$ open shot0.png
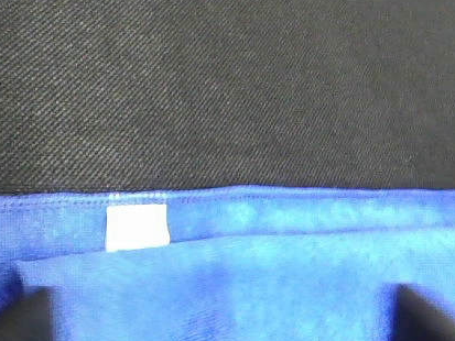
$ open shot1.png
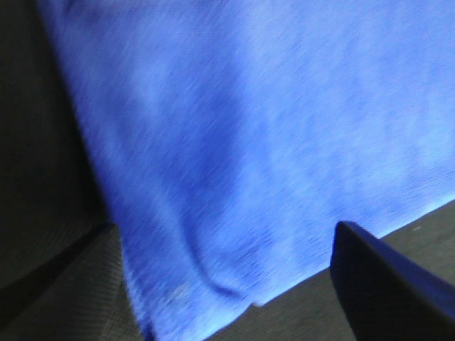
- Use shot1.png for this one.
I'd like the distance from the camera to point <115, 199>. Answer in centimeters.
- 13.7 cm
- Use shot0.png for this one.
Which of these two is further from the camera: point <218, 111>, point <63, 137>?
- point <218, 111>
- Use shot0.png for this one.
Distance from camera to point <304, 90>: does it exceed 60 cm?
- nope
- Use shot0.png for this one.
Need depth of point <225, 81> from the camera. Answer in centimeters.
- 26.7 cm
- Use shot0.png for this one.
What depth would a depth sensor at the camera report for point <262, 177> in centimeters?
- 25.2 cm
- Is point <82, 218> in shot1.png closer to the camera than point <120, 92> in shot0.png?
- yep
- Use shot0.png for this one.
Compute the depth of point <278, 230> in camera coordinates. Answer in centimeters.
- 24.7 cm
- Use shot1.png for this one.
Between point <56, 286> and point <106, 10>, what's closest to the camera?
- point <56, 286>
